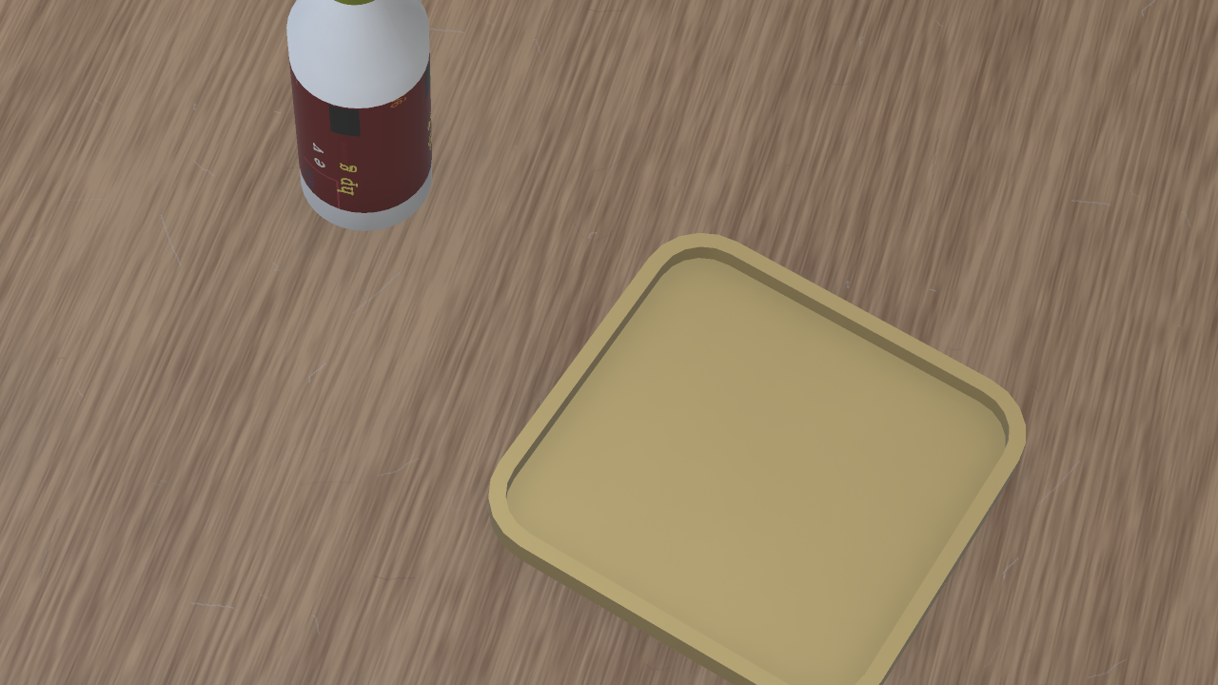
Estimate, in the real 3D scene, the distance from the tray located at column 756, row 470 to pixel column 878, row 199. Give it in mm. Approximately 154 mm.
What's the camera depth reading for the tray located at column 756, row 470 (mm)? Approximately 1194 mm.
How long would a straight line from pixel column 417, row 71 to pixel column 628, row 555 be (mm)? Approximately 221 mm.
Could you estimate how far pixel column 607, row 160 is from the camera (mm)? Approximately 1274 mm.
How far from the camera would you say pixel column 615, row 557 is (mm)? Approximately 1170 mm.
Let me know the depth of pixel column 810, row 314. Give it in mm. Approximately 1234 mm.
